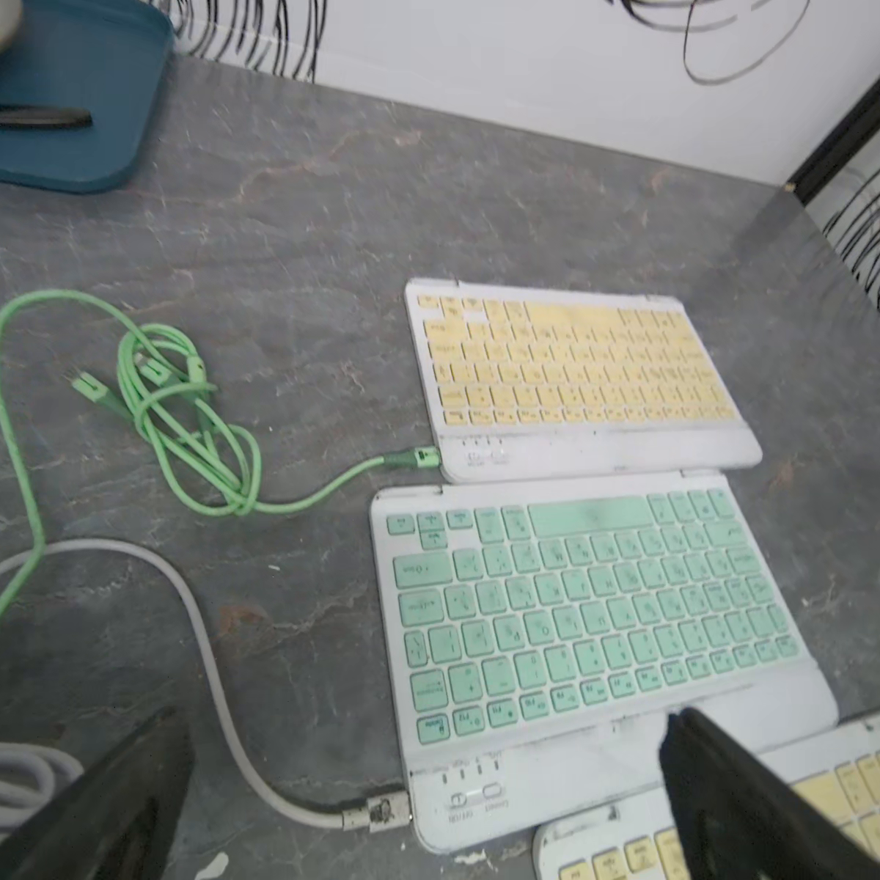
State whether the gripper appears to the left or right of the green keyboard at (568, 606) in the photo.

left

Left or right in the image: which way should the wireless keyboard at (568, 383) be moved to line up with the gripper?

left

